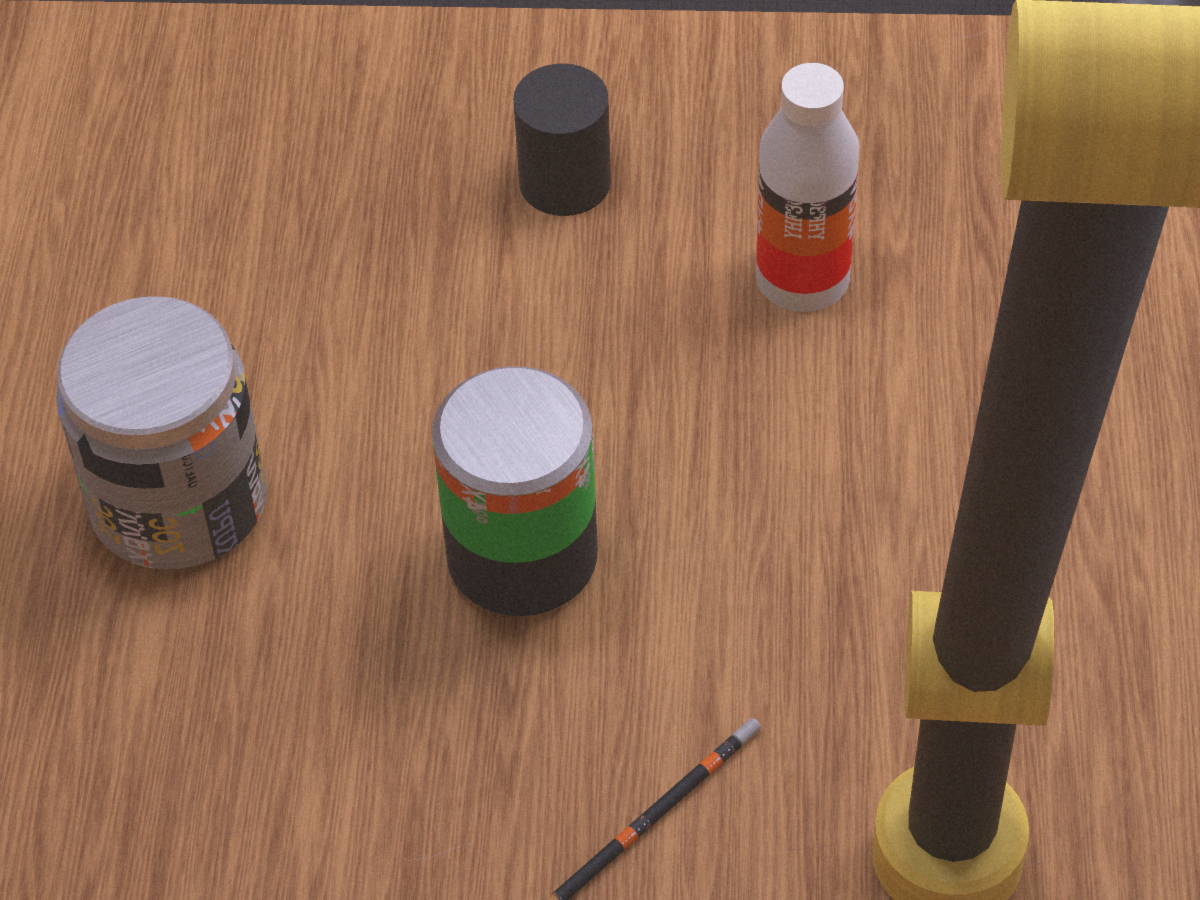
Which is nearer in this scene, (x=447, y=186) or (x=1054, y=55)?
(x=1054, y=55)

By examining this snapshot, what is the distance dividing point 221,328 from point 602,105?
0.260 m

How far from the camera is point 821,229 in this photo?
1455mm

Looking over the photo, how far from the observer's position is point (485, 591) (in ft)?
4.540

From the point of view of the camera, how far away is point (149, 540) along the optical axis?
139.5 cm

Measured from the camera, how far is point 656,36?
5.336ft

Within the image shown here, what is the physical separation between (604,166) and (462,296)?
4.09 inches

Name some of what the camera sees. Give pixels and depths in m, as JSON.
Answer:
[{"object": "bottle", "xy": [807, 193], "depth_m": 1.432}, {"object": "cylinder", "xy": [562, 139], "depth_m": 1.501}]

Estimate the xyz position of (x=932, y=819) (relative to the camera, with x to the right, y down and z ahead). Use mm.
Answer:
(144, 160, 1255)

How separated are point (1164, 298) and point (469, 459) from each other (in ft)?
1.340

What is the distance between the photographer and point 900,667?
137.8 cm

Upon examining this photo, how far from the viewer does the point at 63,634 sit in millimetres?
1400

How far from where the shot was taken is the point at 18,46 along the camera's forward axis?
5.360 feet

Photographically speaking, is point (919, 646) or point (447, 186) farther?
point (447, 186)

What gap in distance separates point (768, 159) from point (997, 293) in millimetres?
160

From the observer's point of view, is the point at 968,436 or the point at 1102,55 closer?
the point at 1102,55

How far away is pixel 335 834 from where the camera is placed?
1332 millimetres

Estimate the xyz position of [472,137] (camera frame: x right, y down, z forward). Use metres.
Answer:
(-0.070, -0.171, 1.585)
